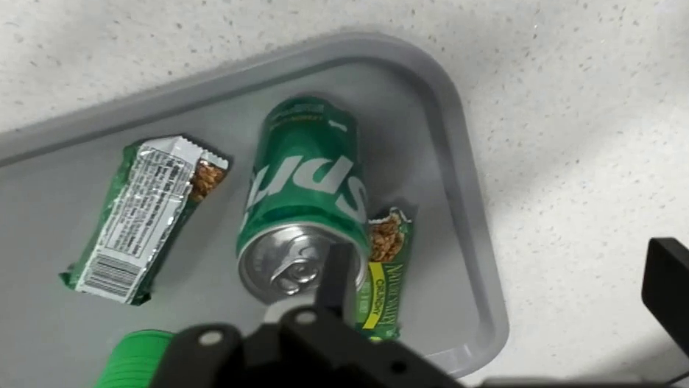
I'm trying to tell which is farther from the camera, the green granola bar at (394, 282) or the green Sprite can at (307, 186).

Seen from the camera, of the green granola bar at (394, 282) and the green Sprite can at (307, 186) the further one is the green granola bar.

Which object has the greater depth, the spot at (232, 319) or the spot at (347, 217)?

Of the spot at (232, 319) and the spot at (347, 217), the more distant from the viewpoint is the spot at (232, 319).

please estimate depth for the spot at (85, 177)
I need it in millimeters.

Seen from the camera, the spot at (85, 177) lies at a depth of 327 mm.

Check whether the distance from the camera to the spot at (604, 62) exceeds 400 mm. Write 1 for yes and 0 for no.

0

